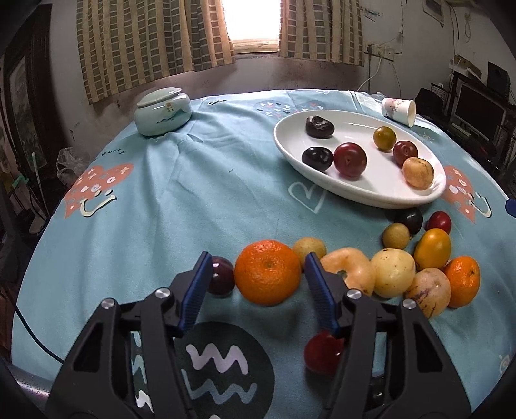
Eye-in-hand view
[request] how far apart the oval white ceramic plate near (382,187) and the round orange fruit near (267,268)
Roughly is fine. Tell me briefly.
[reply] 7 inches
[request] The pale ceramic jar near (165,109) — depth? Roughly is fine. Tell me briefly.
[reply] Approximately 13 inches.
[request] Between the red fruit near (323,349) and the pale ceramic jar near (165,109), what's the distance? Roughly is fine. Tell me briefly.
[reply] Around 17 inches.
